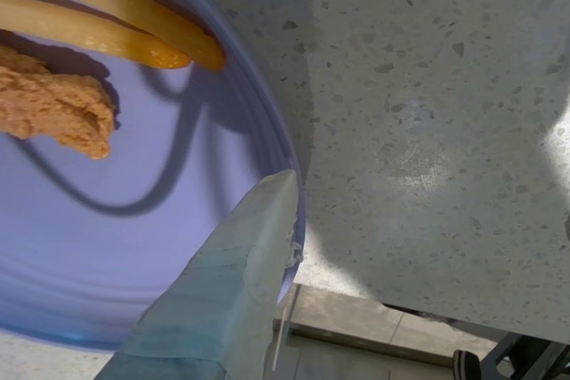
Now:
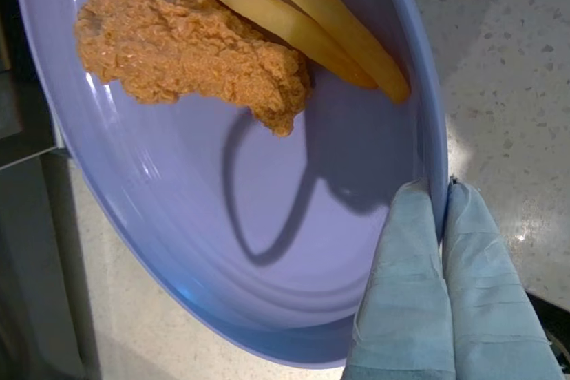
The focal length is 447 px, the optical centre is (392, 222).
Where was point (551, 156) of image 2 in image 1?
[338, 156]
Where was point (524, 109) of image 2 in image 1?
[288, 104]
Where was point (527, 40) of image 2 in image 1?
[261, 17]
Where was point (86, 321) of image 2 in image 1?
out of view
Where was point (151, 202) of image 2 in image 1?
out of view
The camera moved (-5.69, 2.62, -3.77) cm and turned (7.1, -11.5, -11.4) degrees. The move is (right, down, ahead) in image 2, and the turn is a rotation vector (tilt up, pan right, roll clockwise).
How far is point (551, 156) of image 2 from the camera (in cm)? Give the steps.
In image 1: (338, 156)
Lens distortion: small
With the camera's turn undone = (338, 156) rotated by (-7.1, 11.5, 11.4) degrees = (436, 211)
Parallax in x = 436 - 551 = -115 px
Pixels from centre = 436 - 392 = 44 px
Depth = (focal length * move right - pixels from centre * move ahead) / parallax = (447 * (-5.69) - 44 * (-3.77)) / (-115) = (-2543.43 - (-165.88)) / (-115) = -2377.55 / (-115) = 20.7 cm
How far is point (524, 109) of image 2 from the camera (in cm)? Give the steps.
In image 1: (288, 104)
Lens distortion: small
With the camera's turn undone = (288, 104) rotated by (-7.1, 11.5, 11.4) degrees = (399, 155)
Parallax in x = 399 - 524 = -125 px
Pixels from centre = 399 - 392 = 7 px
Depth = (focal length * move right - pixels from centre * move ahead) / parallax = (447 * (-5.69) - 7 * (-3.77)) / (-125) = (-2543.43 - (-26.39)) / (-125) = -2517.04 / (-125) = 20.1 cm
